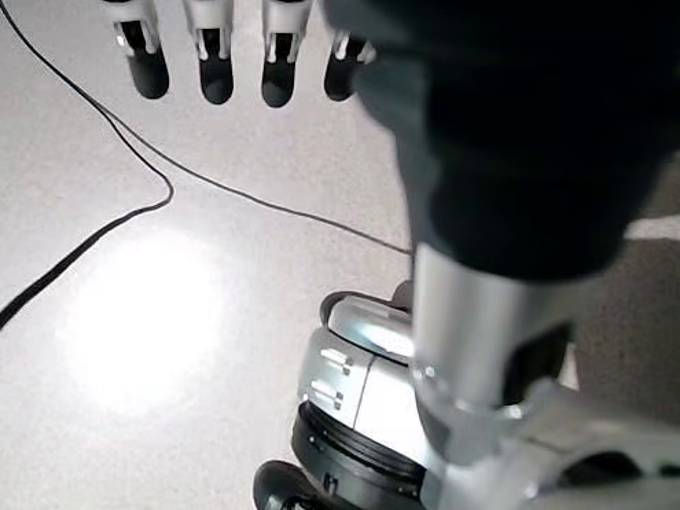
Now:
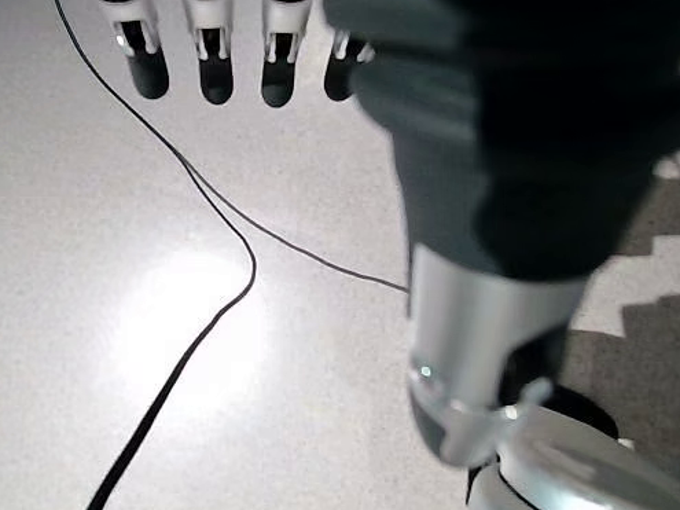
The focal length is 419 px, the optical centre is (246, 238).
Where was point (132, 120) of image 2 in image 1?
[61, 85]
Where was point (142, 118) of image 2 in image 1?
[70, 84]
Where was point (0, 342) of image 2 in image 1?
out of view
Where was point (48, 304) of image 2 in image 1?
out of view
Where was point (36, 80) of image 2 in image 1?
out of view
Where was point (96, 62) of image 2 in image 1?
[24, 27]
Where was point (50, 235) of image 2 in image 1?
out of view
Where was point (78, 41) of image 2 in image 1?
[6, 6]
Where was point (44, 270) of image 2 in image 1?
out of view
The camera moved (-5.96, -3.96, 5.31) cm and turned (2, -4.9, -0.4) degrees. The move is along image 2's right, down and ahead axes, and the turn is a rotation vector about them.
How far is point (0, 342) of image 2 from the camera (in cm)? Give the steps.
Same point in image 1: out of view, so can't triangulate
Depth by eye ≈ 65.0 cm
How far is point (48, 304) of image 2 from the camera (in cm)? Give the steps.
Same point in image 1: out of view, so can't triangulate
Depth by eye ≈ 64.8 cm
